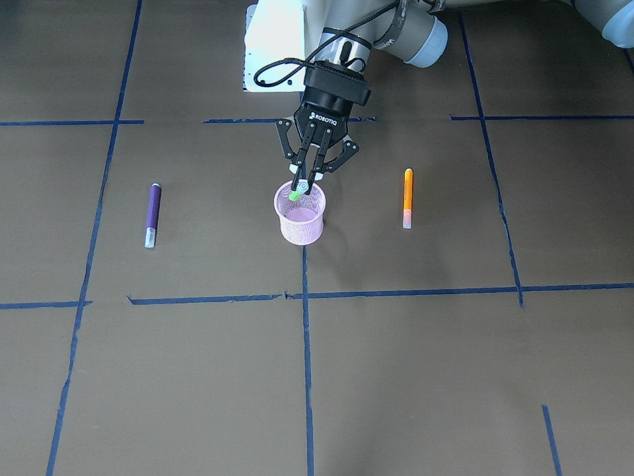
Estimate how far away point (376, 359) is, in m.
0.795
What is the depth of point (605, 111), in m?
1.048
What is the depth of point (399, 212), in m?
0.913
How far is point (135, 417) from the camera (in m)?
0.742
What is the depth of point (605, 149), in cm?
100.7
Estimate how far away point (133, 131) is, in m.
0.966
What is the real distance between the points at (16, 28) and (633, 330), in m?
1.474
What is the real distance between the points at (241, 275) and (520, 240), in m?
0.546
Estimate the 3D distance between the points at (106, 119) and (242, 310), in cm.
52.1
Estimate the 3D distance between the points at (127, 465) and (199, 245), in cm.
38.1
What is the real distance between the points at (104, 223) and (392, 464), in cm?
68.0
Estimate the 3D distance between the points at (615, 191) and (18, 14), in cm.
141.5
